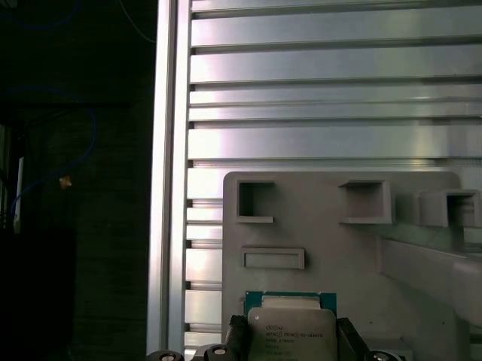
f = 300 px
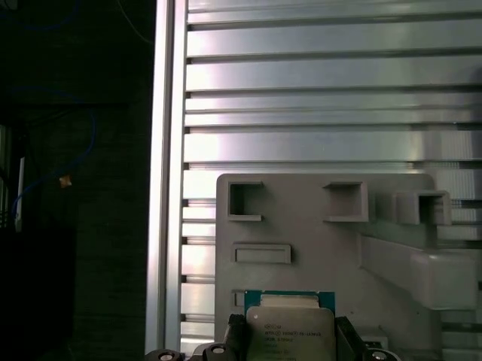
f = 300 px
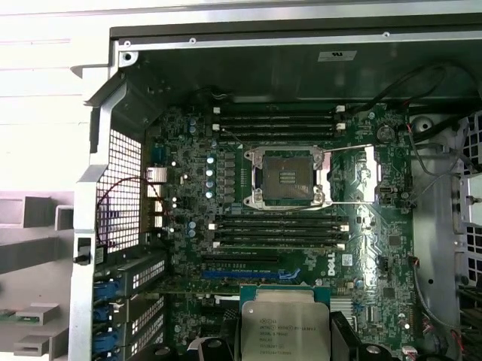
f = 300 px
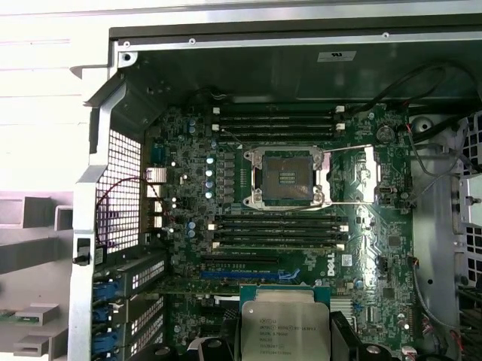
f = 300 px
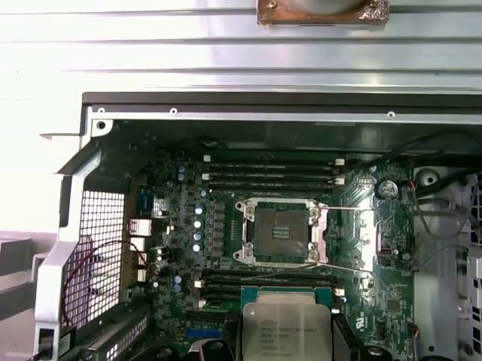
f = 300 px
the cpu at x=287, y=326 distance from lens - 144 mm.
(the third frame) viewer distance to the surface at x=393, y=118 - 344 mm.
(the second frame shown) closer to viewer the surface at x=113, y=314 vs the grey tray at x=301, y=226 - The grey tray at x=301, y=226.
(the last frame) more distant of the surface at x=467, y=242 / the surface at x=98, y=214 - The surface at x=467, y=242.
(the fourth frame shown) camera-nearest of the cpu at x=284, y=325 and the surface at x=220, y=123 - The cpu at x=284, y=325.
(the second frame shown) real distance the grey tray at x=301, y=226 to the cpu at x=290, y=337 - 166 mm.
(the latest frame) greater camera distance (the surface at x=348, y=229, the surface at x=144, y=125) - The surface at x=348, y=229.
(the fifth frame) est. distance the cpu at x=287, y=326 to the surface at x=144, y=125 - 163 mm.
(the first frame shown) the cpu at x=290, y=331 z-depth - 142 mm.
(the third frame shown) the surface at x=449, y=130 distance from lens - 352 mm.
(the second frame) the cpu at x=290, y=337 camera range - 146 mm.
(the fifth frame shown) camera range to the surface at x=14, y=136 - 378 mm.
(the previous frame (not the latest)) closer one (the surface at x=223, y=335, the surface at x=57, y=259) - The surface at x=223, y=335.
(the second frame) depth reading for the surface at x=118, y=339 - 1272 mm.
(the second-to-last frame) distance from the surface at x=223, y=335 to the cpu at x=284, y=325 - 35 mm.
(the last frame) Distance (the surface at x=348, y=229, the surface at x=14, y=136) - 426 mm.
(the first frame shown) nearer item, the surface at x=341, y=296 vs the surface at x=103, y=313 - The surface at x=341, y=296.
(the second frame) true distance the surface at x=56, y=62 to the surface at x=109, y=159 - 529 mm.
